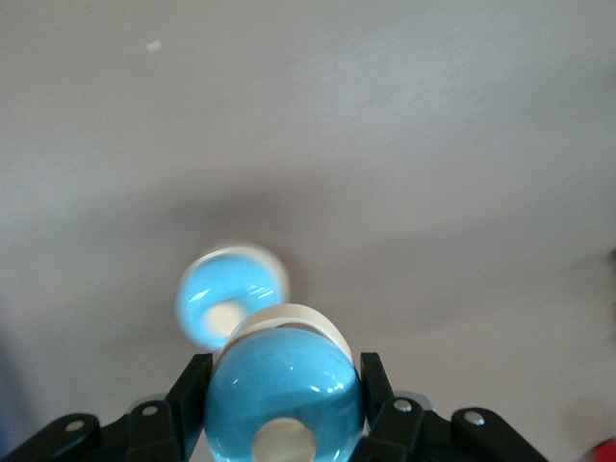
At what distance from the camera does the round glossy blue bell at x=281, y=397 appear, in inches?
5in, roughly.
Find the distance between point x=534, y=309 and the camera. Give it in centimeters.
About 25cm.
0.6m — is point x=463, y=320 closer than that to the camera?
yes
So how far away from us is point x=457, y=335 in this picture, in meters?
Maybe 0.25m.
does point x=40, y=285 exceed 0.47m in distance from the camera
no
